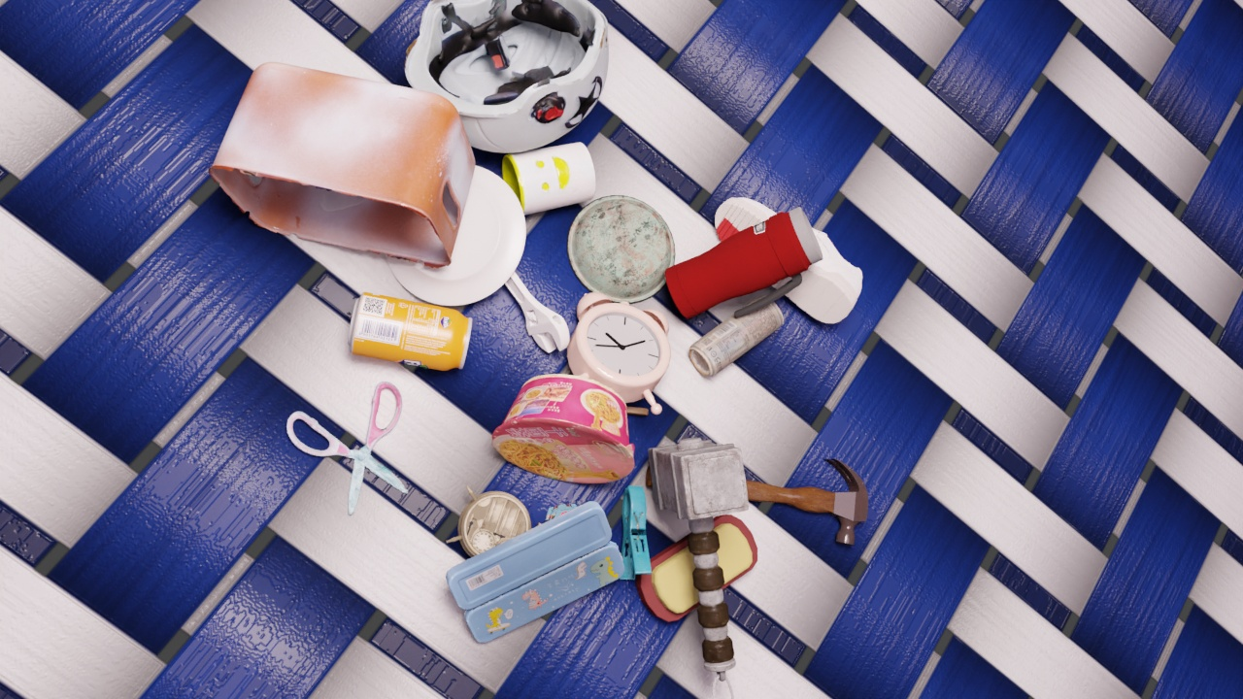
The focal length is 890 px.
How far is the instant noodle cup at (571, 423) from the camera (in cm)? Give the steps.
Edges: (493, 445), (633, 445)
Actual size parallel to the image plane ≈ 17.6 cm
Apparent size = 633 - 493 = 140 px
Distance = focal length · actual size / apparent size = 890 · 17.6 / 140 = 111.9 cm
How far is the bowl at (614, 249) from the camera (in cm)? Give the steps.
Edges: (567, 248), (674, 248)
Actual size parallel to the image plane ≈ 14.9 cm
Apparent size = 674 - 567 = 107 px
Distance = focal length · actual size / apparent size = 890 · 14.9 / 107 = 123.9 cm
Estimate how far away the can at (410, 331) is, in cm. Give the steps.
Edges: (350, 322), (469, 344)
Actual size parallel to the image plane ≈ 15.2 cm
Apparent size = √((469 - 350)² + (344 - 322)²) = 121 px
Distance = focal length · actual size / apparent size = 890 · 15.2 / 121 = 111.8 cm
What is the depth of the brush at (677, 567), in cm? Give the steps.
Edges: (645, 604), (749, 530)
Actual size parallel to the image plane ≈ 17.0 cm
Apparent size = √((749 - 645)² + (604 - 530)²) = 128 px
Distance = focal length · actual size / apparent size = 890 · 17.0 / 128 = 118.2 cm
